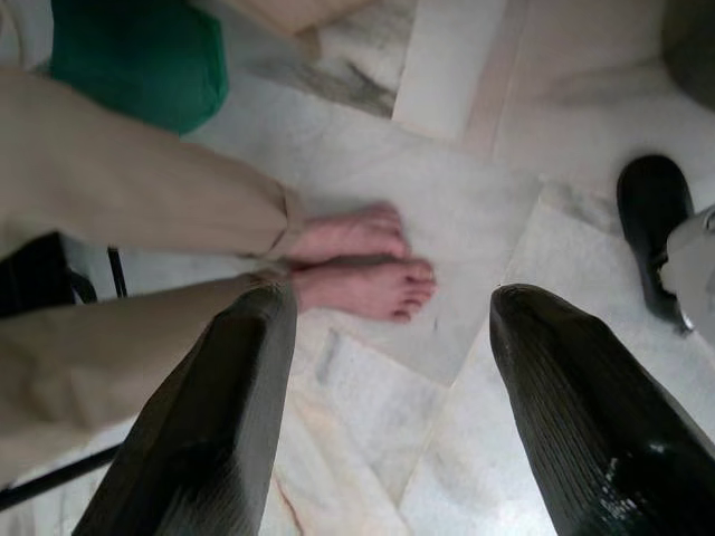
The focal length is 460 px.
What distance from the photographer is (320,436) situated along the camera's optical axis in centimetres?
74.6

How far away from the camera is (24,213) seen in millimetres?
285

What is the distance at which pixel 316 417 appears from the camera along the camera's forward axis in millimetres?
747

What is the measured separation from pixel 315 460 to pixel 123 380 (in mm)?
456

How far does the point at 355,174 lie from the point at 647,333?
0.447 metres

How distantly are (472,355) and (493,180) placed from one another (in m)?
0.247

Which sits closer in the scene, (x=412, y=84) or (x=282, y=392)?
(x=282, y=392)

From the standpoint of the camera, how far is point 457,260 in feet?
2.108

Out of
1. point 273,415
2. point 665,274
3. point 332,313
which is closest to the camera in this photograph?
point 273,415

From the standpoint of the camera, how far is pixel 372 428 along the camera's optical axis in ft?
2.322

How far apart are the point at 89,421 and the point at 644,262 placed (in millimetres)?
586

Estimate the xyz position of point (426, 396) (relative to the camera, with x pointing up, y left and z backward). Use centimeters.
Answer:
(-19.9, -9.8, -67.0)

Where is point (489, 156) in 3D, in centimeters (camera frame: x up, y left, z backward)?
(14.4, -17.6, -61.4)

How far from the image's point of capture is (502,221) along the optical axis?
24.24 inches

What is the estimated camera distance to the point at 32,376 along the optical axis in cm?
33.6

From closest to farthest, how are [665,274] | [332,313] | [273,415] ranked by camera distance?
[273,415]
[665,274]
[332,313]

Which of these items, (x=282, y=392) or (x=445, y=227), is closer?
(x=282, y=392)

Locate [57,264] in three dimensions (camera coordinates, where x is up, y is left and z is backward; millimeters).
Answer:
(-3, 608, -905)

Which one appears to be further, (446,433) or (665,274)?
(446,433)

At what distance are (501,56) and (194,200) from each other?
44.3 cm

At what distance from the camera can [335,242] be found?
2.003ft

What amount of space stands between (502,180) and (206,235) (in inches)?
15.47

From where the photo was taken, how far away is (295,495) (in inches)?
30.57
